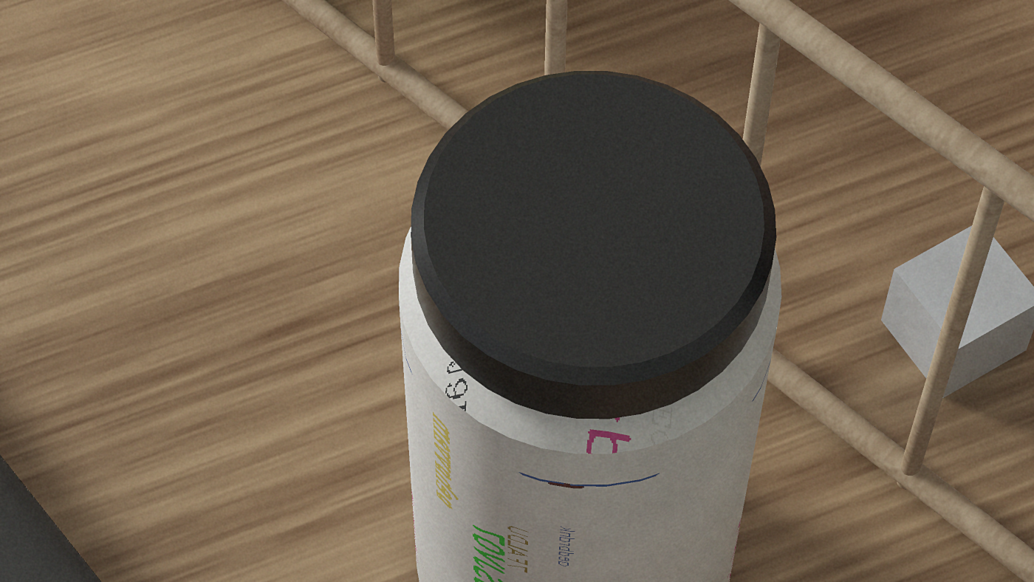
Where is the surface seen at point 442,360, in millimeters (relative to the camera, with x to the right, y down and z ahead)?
(-11, 11, 416)

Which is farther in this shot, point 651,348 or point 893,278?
point 893,278

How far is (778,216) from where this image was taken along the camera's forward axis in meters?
0.562

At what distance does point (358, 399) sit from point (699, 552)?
4.07 inches

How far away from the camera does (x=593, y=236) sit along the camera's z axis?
0.407 metres

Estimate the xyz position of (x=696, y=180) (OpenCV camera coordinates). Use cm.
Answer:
(2.7, -1.7, 41.1)

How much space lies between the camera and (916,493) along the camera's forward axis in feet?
1.728

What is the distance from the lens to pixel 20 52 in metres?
0.581

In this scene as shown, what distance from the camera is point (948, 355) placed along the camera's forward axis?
1.585ft

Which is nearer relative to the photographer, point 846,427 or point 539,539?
point 539,539

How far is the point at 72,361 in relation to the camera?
0.545 metres

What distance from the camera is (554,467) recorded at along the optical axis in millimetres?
417

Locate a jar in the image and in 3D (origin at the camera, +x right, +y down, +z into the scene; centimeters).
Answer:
(586, 335), at (1.0, 0.7, 39.8)

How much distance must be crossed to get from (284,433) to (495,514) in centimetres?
10.7

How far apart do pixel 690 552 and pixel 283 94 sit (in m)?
0.166

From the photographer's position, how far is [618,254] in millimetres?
405

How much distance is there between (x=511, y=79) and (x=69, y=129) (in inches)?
3.70

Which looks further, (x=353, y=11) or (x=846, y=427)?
(x=353, y=11)
